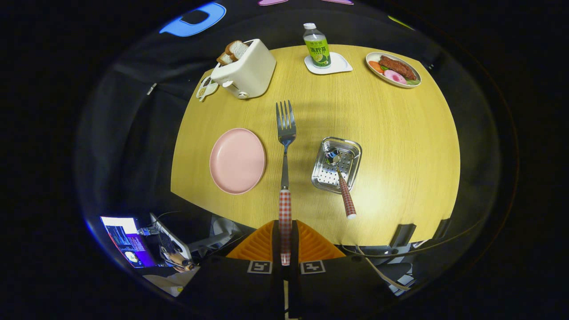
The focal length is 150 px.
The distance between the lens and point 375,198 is 0.295 meters.
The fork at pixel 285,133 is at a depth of 0.185 meters.
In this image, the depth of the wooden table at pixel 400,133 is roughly 0.282 meters.
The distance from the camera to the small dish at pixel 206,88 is 0.527 meters.
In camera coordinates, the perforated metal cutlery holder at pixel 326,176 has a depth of 0.327 meters.
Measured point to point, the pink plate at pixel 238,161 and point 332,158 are 0.273 meters apart.
